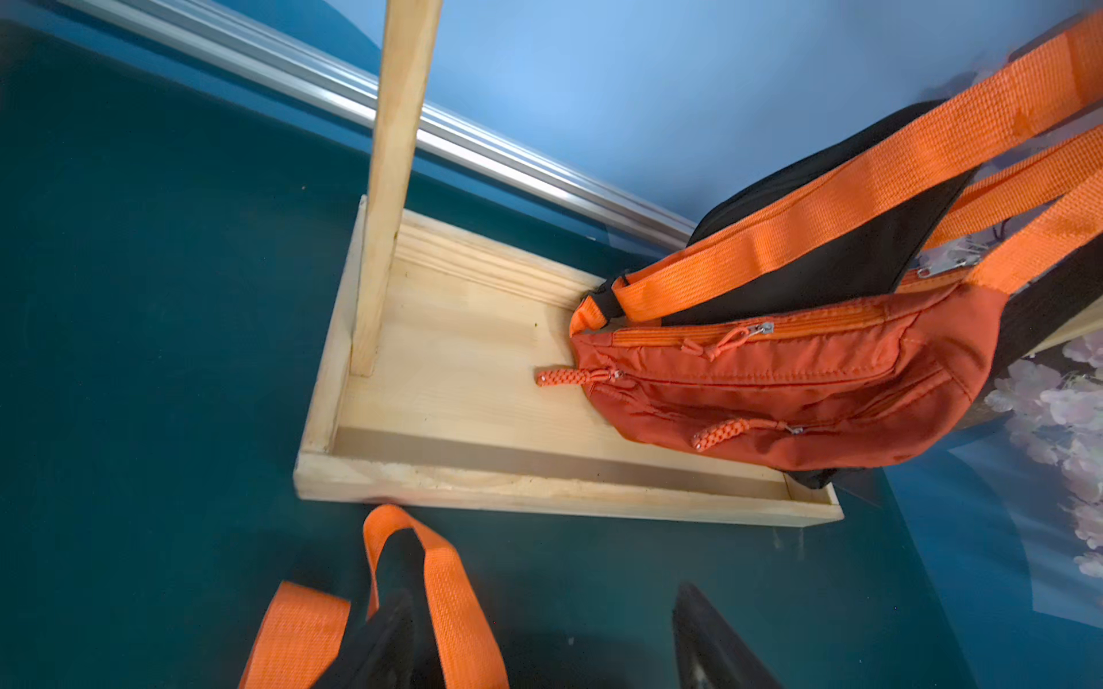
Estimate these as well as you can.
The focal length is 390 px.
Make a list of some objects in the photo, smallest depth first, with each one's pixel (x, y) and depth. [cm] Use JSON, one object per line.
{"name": "orange strap", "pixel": [300, 634], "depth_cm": 18.9}
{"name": "orange strap", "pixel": [469, 654], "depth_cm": 21.8}
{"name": "orange waist bag", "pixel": [873, 381], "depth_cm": 26.9}
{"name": "orange strap", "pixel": [710, 436], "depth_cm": 31.4}
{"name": "orange strap", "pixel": [680, 281], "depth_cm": 31.9}
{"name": "wooden rack", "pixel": [425, 393], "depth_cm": 32.1}
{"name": "orange strap", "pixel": [553, 376], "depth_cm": 37.3}
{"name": "orange strap", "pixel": [587, 316], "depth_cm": 40.2}

